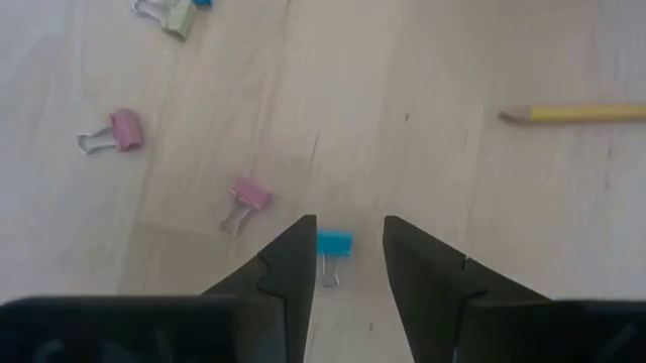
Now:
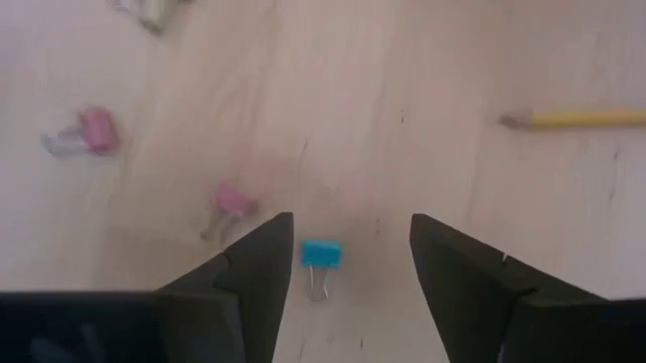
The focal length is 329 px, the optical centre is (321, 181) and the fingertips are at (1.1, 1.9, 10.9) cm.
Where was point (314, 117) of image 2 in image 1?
[324, 116]
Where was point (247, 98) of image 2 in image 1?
[261, 99]
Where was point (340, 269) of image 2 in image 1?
[351, 257]
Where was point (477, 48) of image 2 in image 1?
[478, 50]
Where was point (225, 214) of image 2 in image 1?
[243, 206]
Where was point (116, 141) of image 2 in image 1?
[143, 140]
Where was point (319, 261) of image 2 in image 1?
[331, 249]
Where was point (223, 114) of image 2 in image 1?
[239, 114]
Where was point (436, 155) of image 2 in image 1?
[438, 152]
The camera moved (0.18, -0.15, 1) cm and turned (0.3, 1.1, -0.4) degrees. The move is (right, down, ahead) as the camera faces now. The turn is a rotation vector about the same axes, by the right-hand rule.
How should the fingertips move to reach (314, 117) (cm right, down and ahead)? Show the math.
Match in image 1: (324, 116)
Lens distortion: small
With the camera's turn undone = (324, 116) rotated by (-0.3, -1.1, 0.4) degrees = (318, 118)
Shift in x = 318 - 314 = 4 px, too small to triangulate
Depth by eye: about 13.2 cm
Right of the camera = (x - centre x) * depth / focal length = (314 - 321) * 13.2 / 329 = -0.3 cm
Down from the camera = (y - centre y) * depth / focal length = (117 - 181) * 13.2 / 329 = -2.6 cm
Offset = (right, down, depth) - fingertips = (-0.3, -2.6, 13.2) - (1.1, 1.9, 10.9) = (-1.4, -4.5, 2.3) cm
Is that point where the fingertips would close? no
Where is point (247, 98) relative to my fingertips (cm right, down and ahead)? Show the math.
Match in image 1: (261, 99)
Lens distortion: small
With the camera's turn undone = (261, 99) rotated by (-0.3, -1.1, 0.4) degrees = (255, 100)
Shift in x = 255 - 247 = 8 px, too small to triangulate
Depth by eye: about 13.0 cm
Right of the camera = (x - centre x) * depth / focal length = (247 - 321) * 13.0 / 329 = -2.9 cm
Down from the camera = (y - centre y) * depth / focal length = (98 - 181) * 13.0 / 329 = -3.3 cm
Offset = (right, down, depth) - fingertips = (-2.9, -3.3, 13.0) - (1.1, 1.9, 10.9) = (-4.0, -5.2, 2.1) cm
Is that point where the fingertips would close? no
